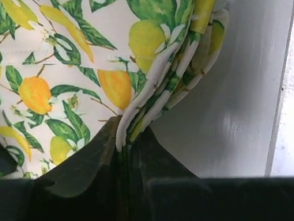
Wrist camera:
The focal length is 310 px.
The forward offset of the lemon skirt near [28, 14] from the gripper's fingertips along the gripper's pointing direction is 4.2 cm.
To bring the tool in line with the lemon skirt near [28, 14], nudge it left.
